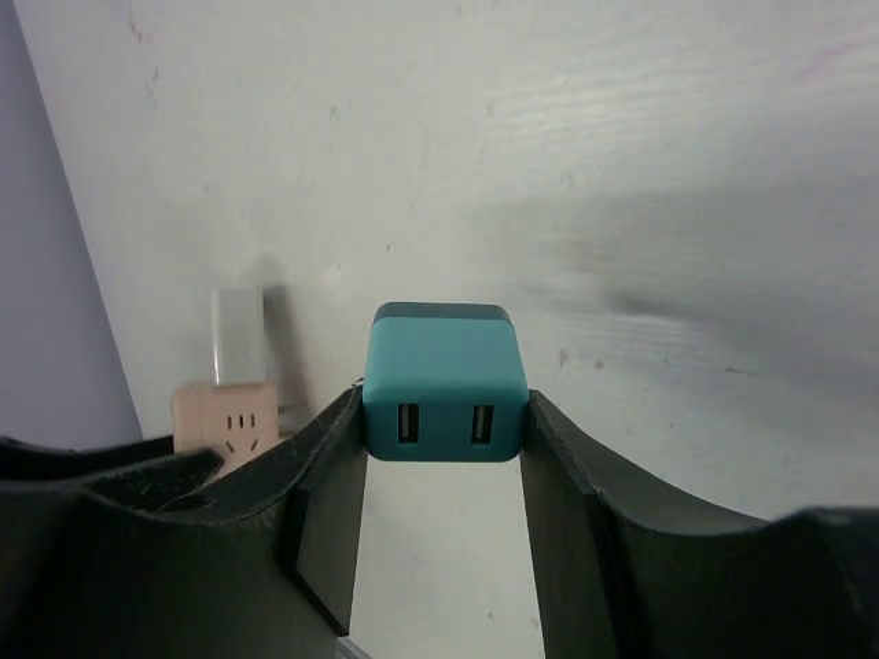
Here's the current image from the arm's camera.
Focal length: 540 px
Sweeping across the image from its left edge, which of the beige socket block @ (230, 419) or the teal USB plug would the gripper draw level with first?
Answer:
The beige socket block
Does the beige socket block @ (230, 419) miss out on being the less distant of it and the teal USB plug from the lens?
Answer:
Yes
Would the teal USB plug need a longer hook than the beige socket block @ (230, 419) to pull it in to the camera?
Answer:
No
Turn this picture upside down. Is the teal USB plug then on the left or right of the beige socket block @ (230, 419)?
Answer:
Left
